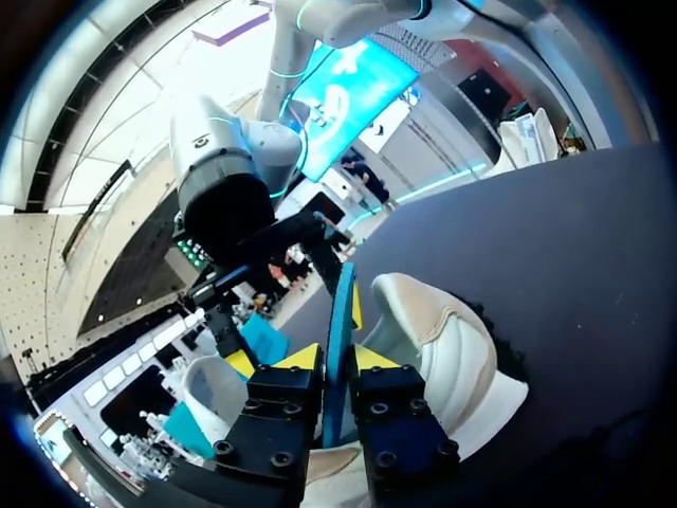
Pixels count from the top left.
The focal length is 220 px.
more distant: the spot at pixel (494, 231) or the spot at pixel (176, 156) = spot at pixel (494, 231)
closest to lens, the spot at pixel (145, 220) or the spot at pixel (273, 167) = spot at pixel (273, 167)
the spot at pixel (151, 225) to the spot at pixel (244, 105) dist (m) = 4.1
